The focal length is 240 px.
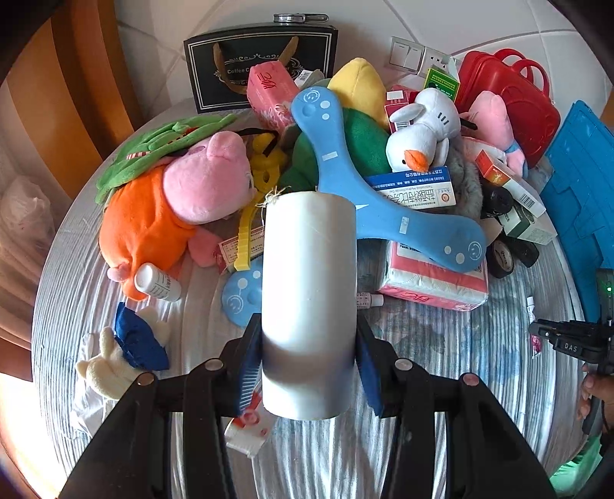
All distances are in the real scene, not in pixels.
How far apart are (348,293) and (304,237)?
29mm

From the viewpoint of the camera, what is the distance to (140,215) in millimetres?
167

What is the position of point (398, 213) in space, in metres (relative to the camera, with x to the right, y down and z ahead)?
(0.080, -0.041, 0.192)

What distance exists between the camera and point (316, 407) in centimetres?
8.4

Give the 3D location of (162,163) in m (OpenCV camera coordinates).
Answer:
(-0.140, -0.094, 0.184)

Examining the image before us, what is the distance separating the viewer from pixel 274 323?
0.301 ft

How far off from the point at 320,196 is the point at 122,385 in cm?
23.6

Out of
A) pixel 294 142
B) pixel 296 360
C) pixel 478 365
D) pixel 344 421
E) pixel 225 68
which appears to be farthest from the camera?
pixel 225 68

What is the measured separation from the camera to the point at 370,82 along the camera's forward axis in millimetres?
202

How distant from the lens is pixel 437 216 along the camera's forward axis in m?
0.187

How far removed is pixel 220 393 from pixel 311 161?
22.4 centimetres

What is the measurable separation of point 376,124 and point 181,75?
509 mm

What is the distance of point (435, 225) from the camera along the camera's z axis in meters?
0.187

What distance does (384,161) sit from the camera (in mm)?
212

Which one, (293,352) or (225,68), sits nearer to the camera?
(293,352)

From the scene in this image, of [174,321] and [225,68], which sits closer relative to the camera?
[174,321]

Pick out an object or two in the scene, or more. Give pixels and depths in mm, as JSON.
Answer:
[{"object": "striped tablecloth", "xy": [441, 346], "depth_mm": 207}, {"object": "blue boomerang", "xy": [345, 173], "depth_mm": 205}, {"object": "plain white cylinder", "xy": [309, 276], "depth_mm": 89}]

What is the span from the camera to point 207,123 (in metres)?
0.265
